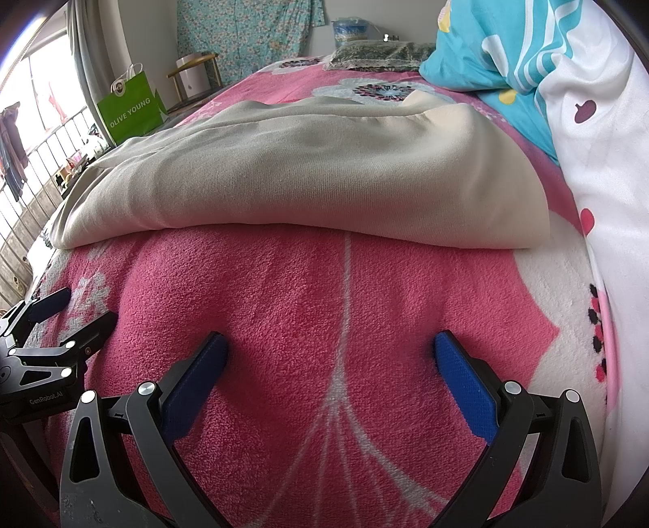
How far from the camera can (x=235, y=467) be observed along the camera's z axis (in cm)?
8.0

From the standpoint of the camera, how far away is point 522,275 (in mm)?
133

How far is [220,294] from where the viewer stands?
12.7cm

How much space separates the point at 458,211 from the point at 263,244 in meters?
0.11

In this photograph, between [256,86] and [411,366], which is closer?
[411,366]

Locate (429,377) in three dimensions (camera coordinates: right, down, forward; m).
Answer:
(0.051, 0.053, 0.105)

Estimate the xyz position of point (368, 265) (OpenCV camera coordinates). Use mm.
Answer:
(25, -1, 137)

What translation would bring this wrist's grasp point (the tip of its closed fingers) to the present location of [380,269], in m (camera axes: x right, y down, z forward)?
(0.030, -0.035, 0.007)

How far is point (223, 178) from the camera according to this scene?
124 mm

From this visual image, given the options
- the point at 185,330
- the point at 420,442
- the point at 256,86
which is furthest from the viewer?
the point at 256,86

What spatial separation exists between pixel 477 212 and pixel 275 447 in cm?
15.9

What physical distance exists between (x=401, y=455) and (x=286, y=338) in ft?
0.25

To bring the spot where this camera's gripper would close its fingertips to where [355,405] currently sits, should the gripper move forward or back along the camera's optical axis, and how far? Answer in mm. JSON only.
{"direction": "back", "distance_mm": 30}

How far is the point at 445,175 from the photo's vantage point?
0.390 ft

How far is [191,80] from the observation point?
1499mm

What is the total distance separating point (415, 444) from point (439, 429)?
0.01 meters

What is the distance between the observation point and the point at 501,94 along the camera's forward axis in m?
0.32

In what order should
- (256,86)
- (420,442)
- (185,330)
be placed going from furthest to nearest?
1. (256,86)
2. (185,330)
3. (420,442)

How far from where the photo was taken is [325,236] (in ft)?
0.48

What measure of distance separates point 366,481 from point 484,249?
0.15 meters

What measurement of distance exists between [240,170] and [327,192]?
1.90 inches

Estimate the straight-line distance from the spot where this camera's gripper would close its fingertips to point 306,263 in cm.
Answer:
4.0

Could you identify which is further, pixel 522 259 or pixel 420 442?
pixel 522 259

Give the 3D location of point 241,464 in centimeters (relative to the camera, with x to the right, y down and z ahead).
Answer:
(-3.6, 8.6, 8.1)

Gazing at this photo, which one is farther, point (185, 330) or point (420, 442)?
point (185, 330)

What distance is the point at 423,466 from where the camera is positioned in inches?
3.10

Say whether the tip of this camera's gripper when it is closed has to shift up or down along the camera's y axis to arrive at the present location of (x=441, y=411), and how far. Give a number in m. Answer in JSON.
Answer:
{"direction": "down", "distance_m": 0.031}
